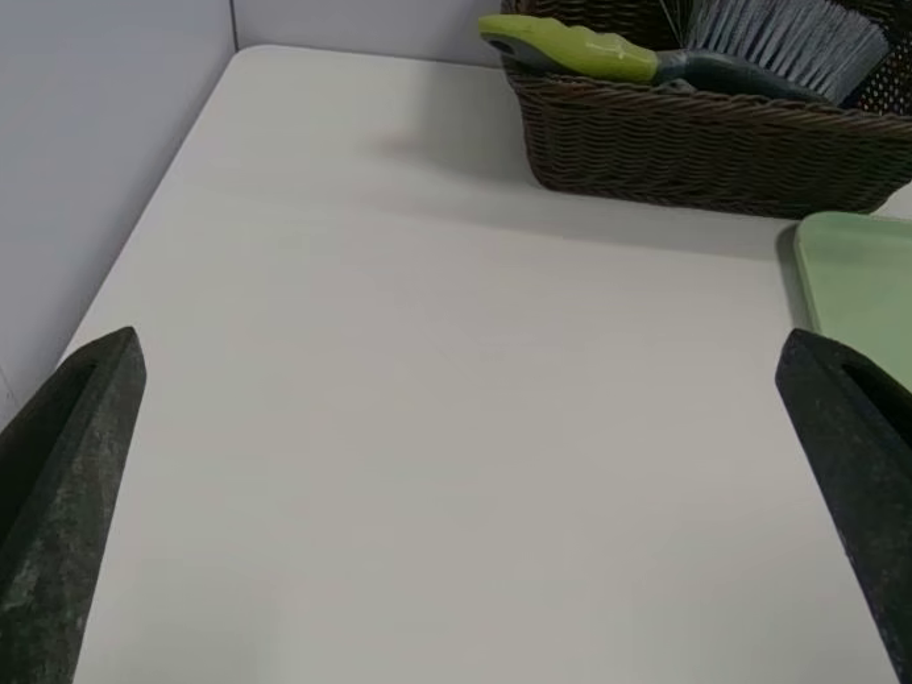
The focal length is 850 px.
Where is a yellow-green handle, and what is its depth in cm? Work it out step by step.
Location: (555, 48)
Endpoints: (482, 36), (658, 59)
Size in the image = √((658 − 482)² + (59 − 36)²) = 177 px
True size ≈ 10.6 cm
Depth = focal length × true size ÷ size in the image = 850 × 10.6 ÷ 177 = 50.9 cm
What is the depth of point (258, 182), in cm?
58.9
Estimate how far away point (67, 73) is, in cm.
46.1
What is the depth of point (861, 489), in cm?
9.8
